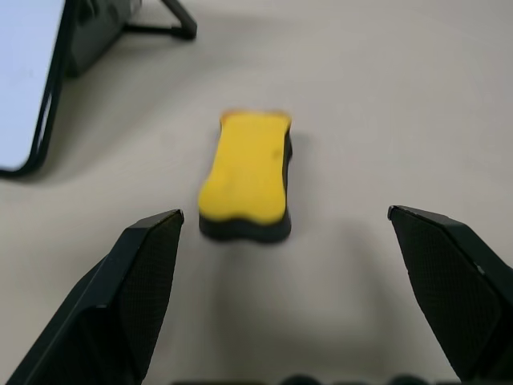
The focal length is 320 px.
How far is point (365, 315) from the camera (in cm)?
11.0
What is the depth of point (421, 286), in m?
0.085
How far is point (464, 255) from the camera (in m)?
0.068
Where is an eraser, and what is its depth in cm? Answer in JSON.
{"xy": [244, 177], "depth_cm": 13.2}
